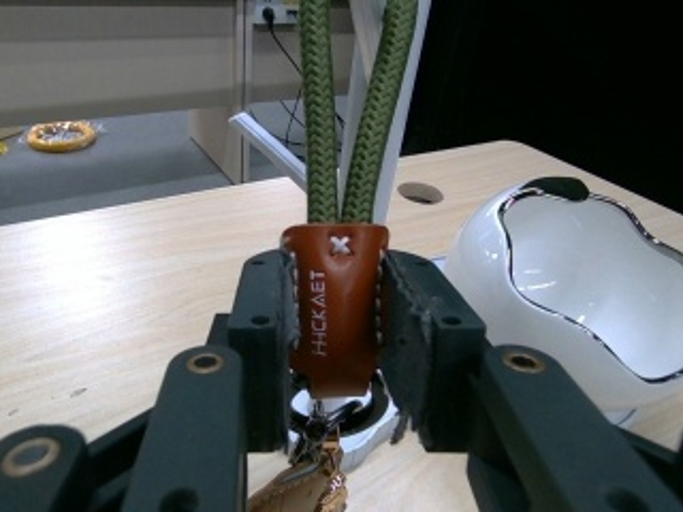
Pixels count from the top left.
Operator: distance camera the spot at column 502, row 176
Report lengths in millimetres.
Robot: The spot at column 502, row 176 is at a depth of 585 mm.
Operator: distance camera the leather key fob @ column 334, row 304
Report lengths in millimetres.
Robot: The leather key fob @ column 334, row 304 is at a depth of 97 mm.
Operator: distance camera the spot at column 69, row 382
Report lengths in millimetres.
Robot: The spot at column 69, row 382 is at a depth of 256 mm.
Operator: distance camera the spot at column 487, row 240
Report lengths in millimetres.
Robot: The spot at column 487, row 240 is at a depth of 253 mm.
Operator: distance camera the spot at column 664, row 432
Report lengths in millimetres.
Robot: The spot at column 664, row 432 is at a depth of 296 mm.
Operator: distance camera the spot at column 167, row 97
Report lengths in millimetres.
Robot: The spot at column 167, row 97 is at a depth of 1458 mm.
